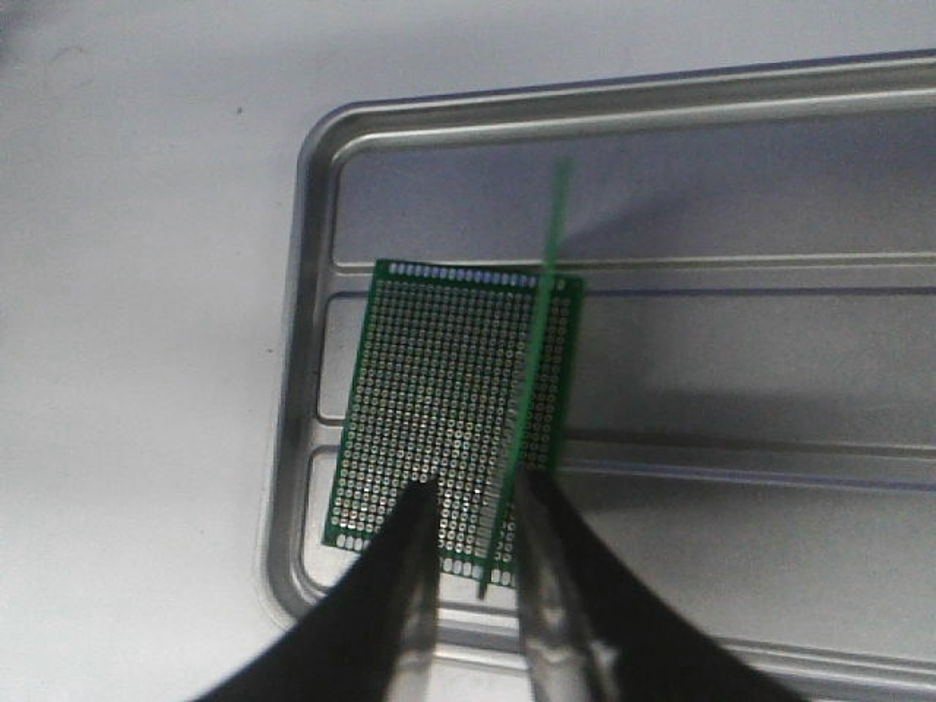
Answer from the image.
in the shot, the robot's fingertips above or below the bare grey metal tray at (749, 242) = Below.
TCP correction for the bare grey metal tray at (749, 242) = Right 7 cm, up 3 cm.
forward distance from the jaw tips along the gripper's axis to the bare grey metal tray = 8 cm.
